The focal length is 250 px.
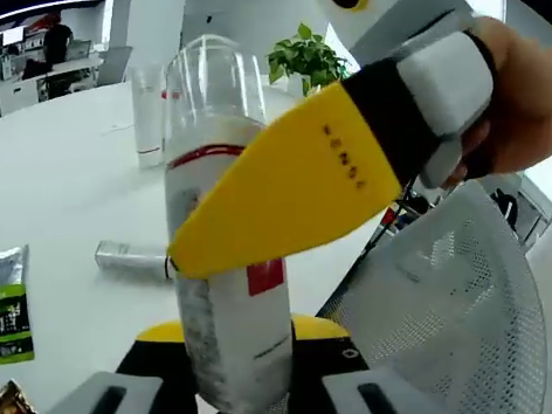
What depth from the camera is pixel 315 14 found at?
197.8cm

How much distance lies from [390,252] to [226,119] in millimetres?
286

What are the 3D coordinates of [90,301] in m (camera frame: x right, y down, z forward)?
(-0.182, 0.097, 0.182)

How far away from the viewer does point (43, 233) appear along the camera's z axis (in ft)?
0.70

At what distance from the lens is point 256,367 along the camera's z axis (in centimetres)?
6.2

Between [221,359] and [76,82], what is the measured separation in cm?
288.2

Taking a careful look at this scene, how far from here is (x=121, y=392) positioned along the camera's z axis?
0.144 feet

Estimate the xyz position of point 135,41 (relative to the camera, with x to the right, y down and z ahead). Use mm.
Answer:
(-1464, -1822, 1908)

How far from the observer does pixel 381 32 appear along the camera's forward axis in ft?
0.31

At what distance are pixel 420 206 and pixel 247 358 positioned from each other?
76.7 centimetres

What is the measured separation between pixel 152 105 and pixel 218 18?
3184 millimetres

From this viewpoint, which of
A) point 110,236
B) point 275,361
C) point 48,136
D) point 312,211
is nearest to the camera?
point 312,211

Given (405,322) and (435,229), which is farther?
(435,229)

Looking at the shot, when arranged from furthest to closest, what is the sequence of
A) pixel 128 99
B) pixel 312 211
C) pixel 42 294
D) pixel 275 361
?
1. pixel 128 99
2. pixel 42 294
3. pixel 275 361
4. pixel 312 211

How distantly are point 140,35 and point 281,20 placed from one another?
1566mm

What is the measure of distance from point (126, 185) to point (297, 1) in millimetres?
2771

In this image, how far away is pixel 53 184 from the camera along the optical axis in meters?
0.28

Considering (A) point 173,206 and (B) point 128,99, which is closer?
(A) point 173,206

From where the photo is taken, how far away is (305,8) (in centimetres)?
198.3

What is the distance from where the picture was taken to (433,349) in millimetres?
123

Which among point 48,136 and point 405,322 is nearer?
point 405,322

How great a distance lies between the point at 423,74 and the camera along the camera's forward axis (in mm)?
42

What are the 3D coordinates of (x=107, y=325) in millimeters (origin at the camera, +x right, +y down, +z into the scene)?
(-154, 113, 171)
